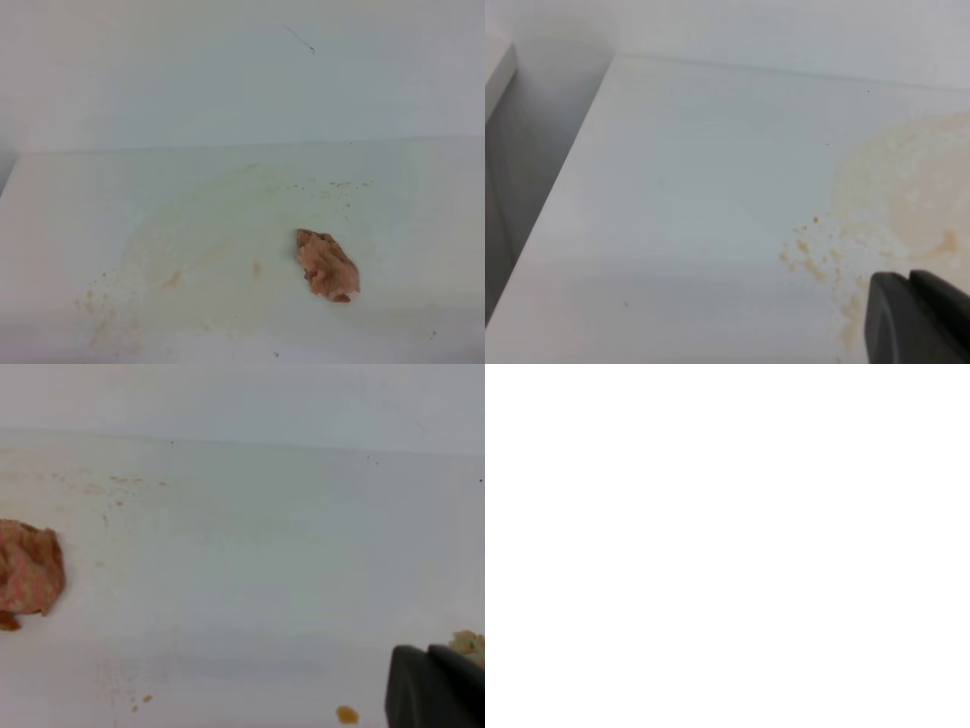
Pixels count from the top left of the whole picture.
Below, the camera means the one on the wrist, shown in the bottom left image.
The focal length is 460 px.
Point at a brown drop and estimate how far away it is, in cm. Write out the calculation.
Position in the image: (348, 715)
Edges: (336, 714), (358, 714)
Apparent size = 358 - 336 = 22 px
Physical size ≈ 1.2 cm
Distance = focal length · physical size / apparent size = 460 · 1.2 / 22 = 25.1 cm
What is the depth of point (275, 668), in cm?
25.5
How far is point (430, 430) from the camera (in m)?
0.41
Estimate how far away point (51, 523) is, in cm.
33.1
